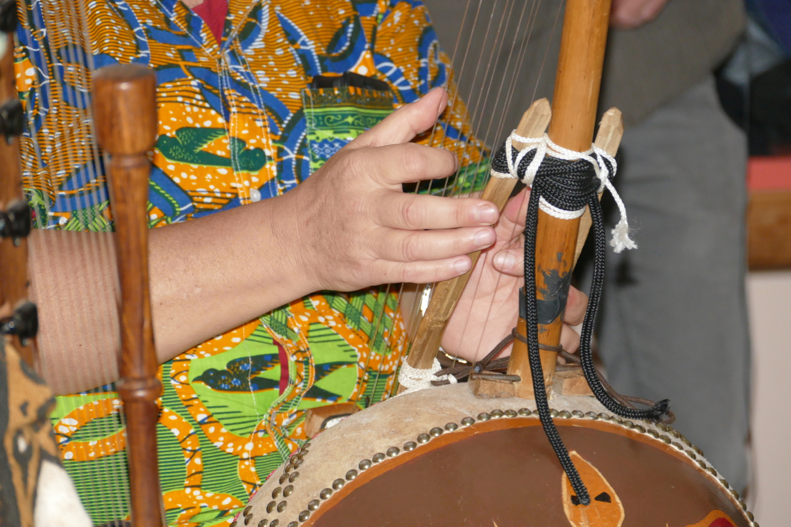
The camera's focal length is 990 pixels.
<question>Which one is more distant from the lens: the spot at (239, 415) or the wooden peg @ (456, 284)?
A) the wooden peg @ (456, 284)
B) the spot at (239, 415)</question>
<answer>B)</answer>
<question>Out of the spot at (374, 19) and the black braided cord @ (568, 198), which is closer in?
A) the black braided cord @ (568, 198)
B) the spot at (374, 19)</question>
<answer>A)</answer>
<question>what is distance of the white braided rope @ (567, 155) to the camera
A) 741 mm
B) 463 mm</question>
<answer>A)</answer>
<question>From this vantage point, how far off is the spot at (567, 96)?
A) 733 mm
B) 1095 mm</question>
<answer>A)</answer>
